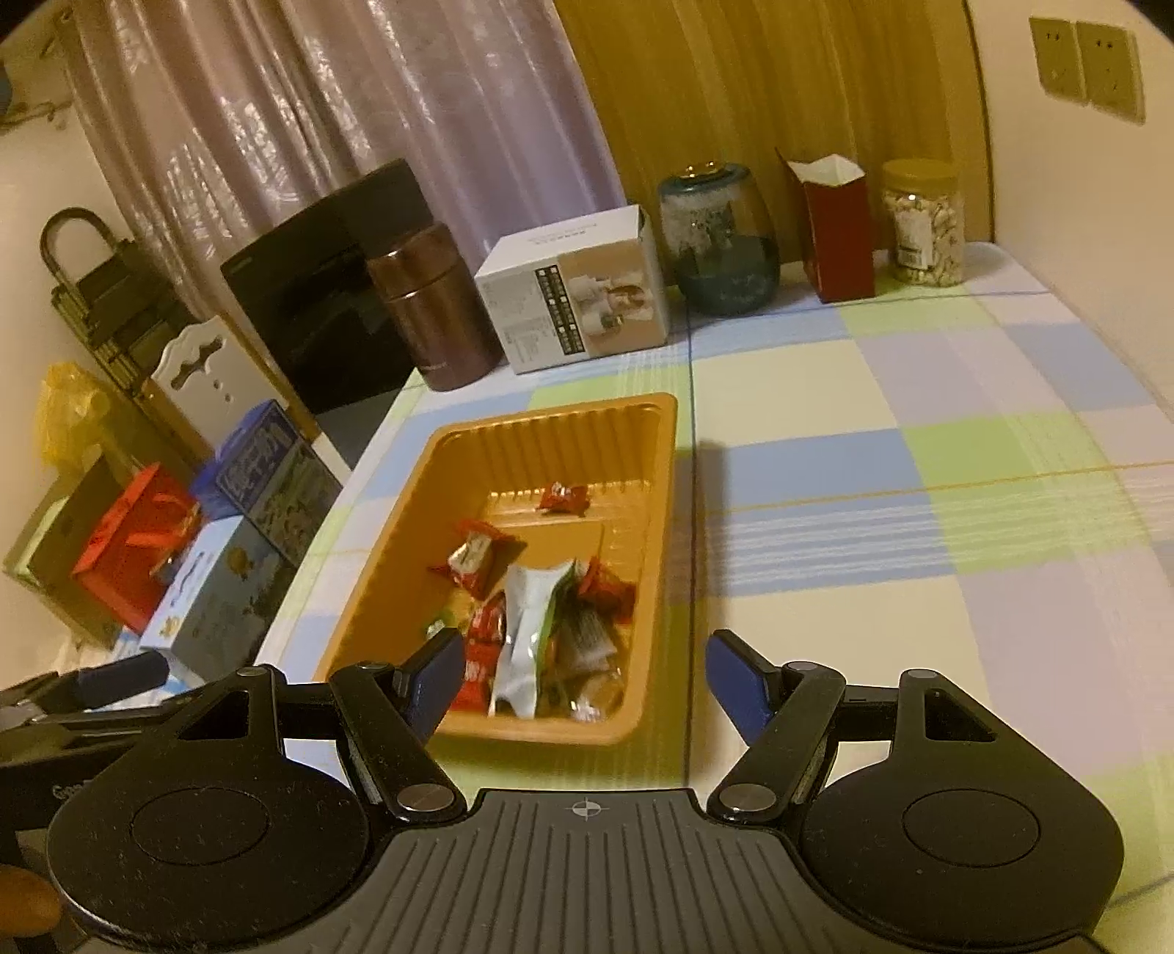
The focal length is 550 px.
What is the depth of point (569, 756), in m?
0.294
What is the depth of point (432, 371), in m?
0.647
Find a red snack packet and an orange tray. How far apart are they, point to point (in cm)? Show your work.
Red snack packet: pixel (560, 498), depth ≈ 43.2 cm
Orange tray: pixel (491, 468), depth ≈ 46.8 cm
Difference in the image plane ≈ 6.7 cm
Depth difference = 46.8 - 43.2 = 3.6 cm
Straight-line distance = sqrt(difference in the image plane^2 + depth difference^2) = sqrt(6.7^2 + 3.6^2) = 7.6 cm
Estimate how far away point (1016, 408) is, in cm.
35.0
